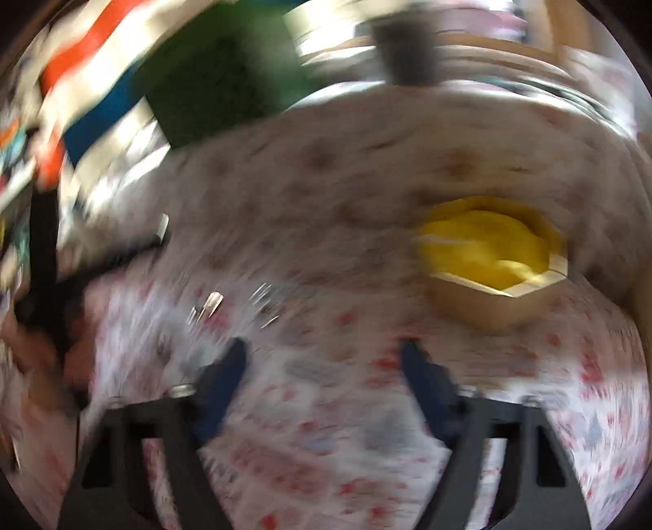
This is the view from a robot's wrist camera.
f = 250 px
- How far away from the viewer does the box near <497, 265> sit? Give it in centimeters.
- 12.9 cm
- What's the camera depth reading for the point at <164, 109>? Give it in centimeters.
- 17.9 cm
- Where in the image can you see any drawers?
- not in frame
